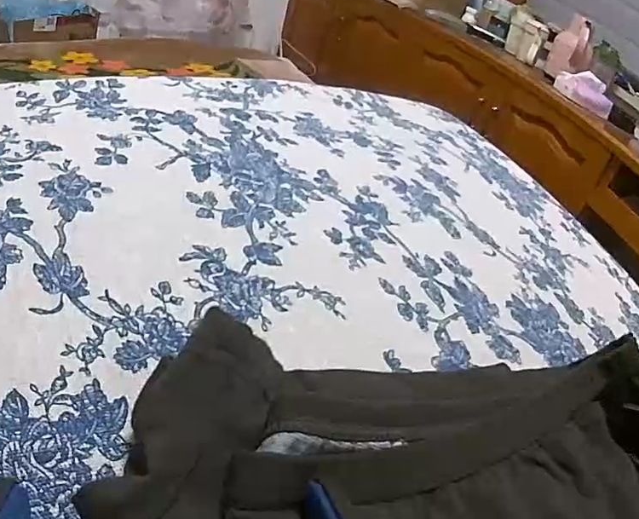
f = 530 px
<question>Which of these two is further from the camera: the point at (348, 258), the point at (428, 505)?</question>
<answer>The point at (348, 258)</answer>
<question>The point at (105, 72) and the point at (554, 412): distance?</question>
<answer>Around 112.9 centimetres</answer>
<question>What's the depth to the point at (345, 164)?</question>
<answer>Around 30.1 centimetres</answer>
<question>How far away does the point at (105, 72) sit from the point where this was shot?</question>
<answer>Around 105.3 centimetres</answer>
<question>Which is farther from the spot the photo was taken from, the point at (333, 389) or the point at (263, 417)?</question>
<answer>The point at (333, 389)</answer>
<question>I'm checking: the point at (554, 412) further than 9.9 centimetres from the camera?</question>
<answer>Yes</answer>
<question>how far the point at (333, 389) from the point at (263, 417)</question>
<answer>Around 3.9 centimetres</answer>
